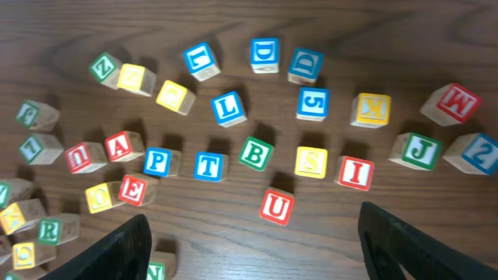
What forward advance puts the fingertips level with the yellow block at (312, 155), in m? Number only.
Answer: 0.160
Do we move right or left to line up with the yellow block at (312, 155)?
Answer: right
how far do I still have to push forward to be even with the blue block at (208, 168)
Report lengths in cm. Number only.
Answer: 16.9
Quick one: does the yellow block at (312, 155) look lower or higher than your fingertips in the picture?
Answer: higher
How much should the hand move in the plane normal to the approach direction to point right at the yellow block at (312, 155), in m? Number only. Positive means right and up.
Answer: (0.067, -0.054)
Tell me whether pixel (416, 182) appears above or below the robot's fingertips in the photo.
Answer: above
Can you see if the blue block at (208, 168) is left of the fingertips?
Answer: yes
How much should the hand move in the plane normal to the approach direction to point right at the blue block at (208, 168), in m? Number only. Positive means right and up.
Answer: (-0.043, -0.075)
